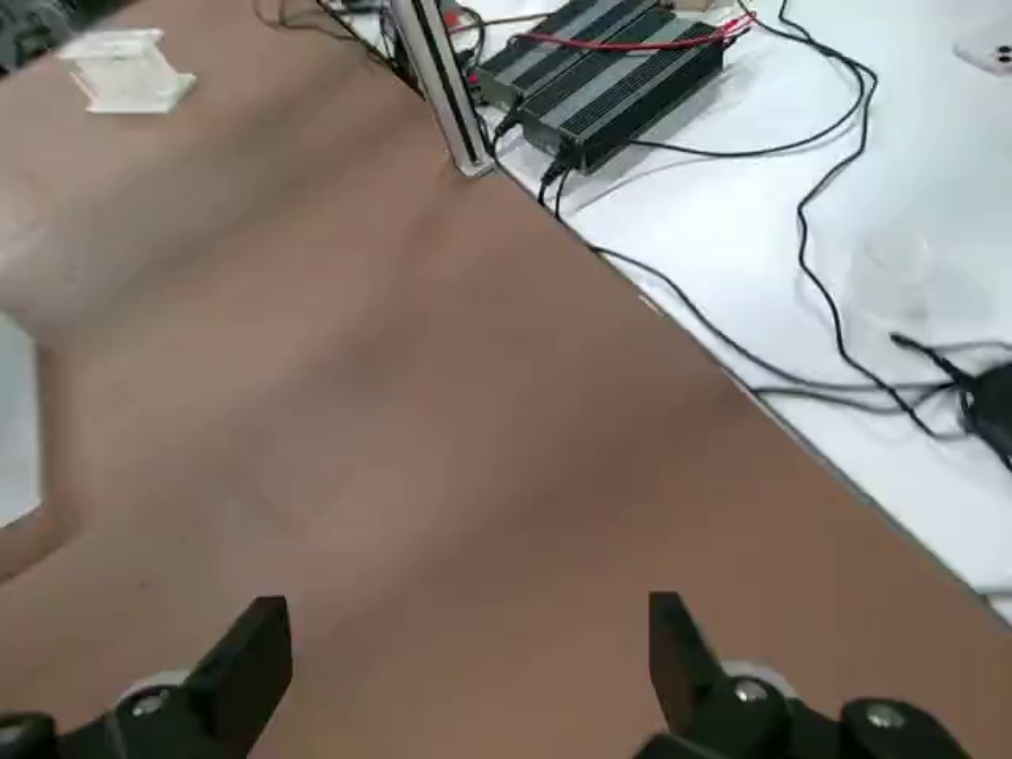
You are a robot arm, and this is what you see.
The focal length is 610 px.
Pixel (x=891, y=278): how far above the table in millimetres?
About 42 mm
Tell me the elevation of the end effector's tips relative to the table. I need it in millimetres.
About 351 mm
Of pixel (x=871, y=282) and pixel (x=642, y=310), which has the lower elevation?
Pixel (x=642, y=310)
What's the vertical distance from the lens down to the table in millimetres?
About 505 mm
